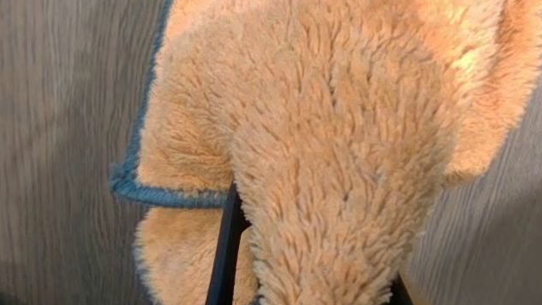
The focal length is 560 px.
Check whether the spot at pixel (133, 281) lies at a greater depth than the spot at pixel (31, 69).
yes
Check whether the spot at pixel (40, 286) lies at a greater depth than the spot at pixel (119, 0).
yes
what is distance of the spot at pixel (40, 77) to the camera
Answer in a sentence.
The spot at pixel (40, 77) sits about 0.437 m away.
How far away does the spot at pixel (17, 166) sit from the point where this was shot? Tell me briefly.
0.468 m from the camera.
Can you tell how far the spot at pixel (530, 257) is from the camera? Answer in a sentence.
It's about 0.484 m away.
Compute the norm of the vector from the spot at pixel (40, 77) to the spot at pixel (40, 286). Tell me briefly.
~0.207 m
